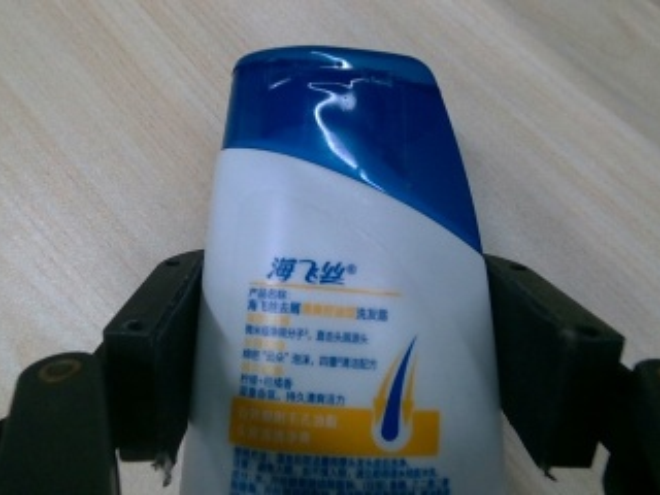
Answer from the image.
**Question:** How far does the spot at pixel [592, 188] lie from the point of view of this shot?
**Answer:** 11.7 cm

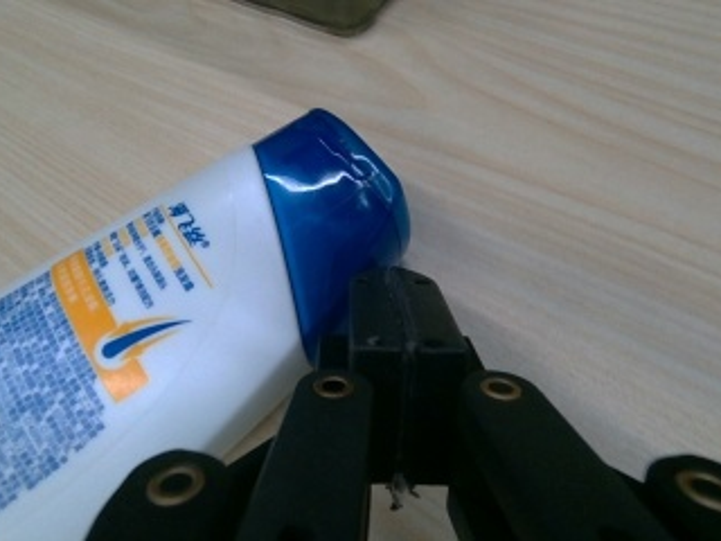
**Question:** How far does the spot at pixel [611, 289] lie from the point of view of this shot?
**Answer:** 12.4 cm

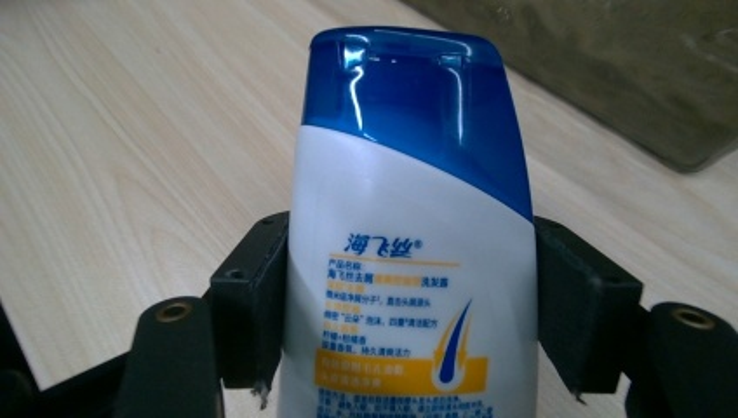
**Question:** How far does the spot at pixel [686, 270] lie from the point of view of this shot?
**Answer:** 14.6 cm

